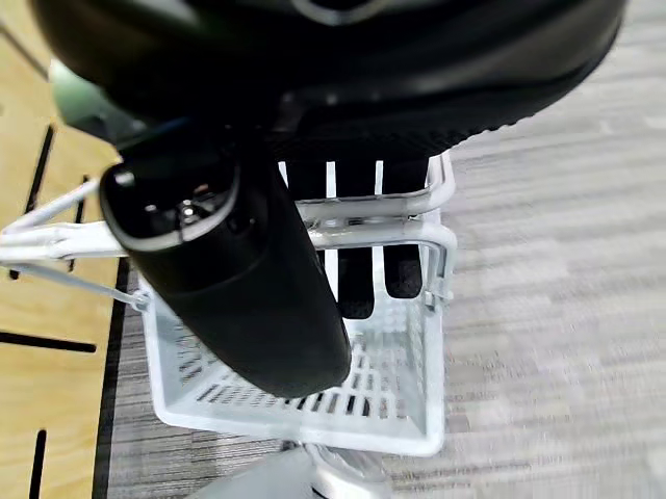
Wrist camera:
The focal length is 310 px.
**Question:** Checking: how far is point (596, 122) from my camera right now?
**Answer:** I'd say 0.727 metres.

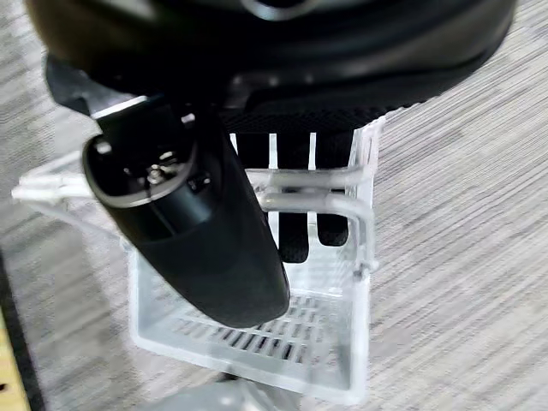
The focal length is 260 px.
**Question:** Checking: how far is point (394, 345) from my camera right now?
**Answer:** I'd say 0.562 metres.

